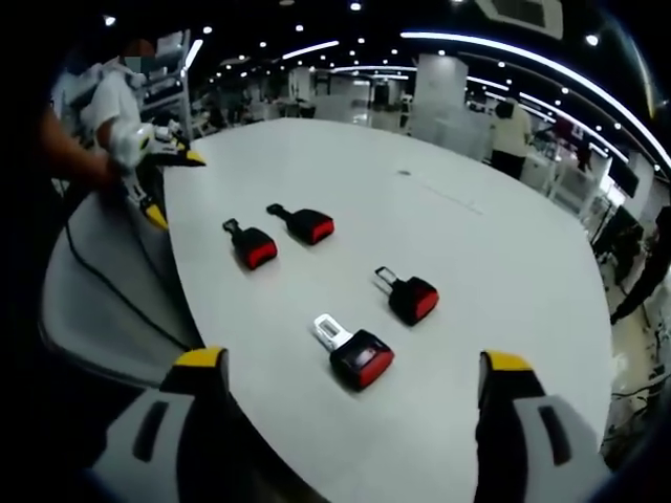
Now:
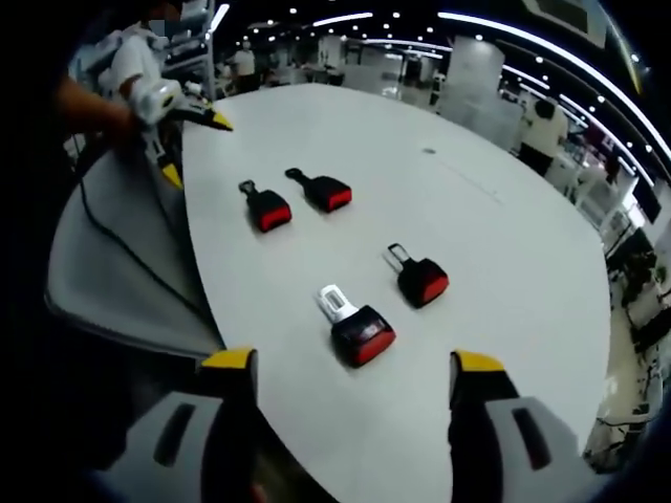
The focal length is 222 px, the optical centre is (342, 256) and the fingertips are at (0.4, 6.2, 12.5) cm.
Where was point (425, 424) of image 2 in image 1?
[436, 435]
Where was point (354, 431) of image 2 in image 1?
[366, 451]
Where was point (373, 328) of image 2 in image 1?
[371, 350]
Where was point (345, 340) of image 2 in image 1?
[345, 365]
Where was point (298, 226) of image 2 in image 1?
[284, 261]
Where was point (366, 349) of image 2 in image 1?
[367, 372]
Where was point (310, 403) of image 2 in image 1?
[318, 430]
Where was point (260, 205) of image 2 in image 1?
[245, 243]
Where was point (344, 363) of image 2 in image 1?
[346, 387]
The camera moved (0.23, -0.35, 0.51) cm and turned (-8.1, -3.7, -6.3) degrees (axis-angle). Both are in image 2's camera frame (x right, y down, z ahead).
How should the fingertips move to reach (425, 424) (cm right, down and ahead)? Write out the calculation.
Match in image 1: (436, 435)
Lens distortion: too large to triangulate
Depth by eye ≈ 15.8 cm
Right of the camera ≈ 8.0 cm
Down from the camera ≈ 16.3 cm
From the fingertips = (right, down, depth) − fingertips = (8.0, 16.3, 15.8) − (0.4, 6.2, 12.5) = (7.6, 10.1, 3.3) cm
Is that point where the fingertips would close? no
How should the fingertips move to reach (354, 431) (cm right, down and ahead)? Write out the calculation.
Match in image 1: (366, 451)
Lens distortion: too large to triangulate
Depth by eye ≈ 15.6 cm
Right of the camera ≈ 1.1 cm
Down from the camera ≈ 15.9 cm
From the fingertips = (right, down, depth) − fingertips = (1.1, 15.9, 15.6) − (0.4, 6.2, 12.5) = (0.7, 9.7, 3.1) cm
Is that point where the fingertips would close? no
